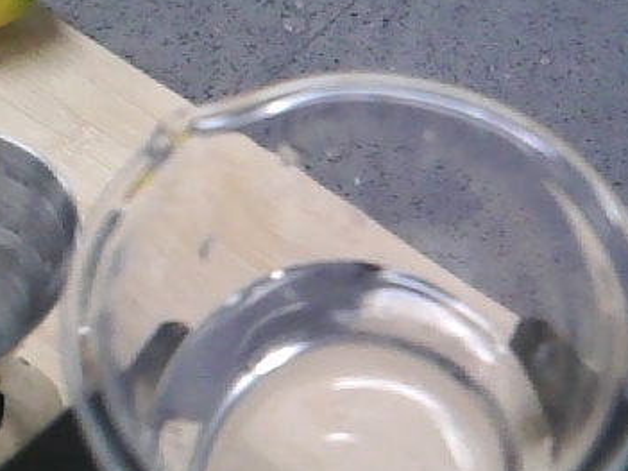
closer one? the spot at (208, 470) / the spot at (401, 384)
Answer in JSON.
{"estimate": "spot at (208, 470)"}
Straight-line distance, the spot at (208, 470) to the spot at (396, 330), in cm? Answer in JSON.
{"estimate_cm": 4.3}
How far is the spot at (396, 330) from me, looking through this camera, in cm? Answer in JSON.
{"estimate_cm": 12.7}
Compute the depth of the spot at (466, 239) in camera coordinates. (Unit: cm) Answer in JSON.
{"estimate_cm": 14.0}
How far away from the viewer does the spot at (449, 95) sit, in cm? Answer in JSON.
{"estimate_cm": 13.3}
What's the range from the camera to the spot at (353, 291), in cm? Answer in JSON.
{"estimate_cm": 13.0}
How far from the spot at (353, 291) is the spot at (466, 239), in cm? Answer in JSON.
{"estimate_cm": 2.3}
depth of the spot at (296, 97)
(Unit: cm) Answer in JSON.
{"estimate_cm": 11.4}
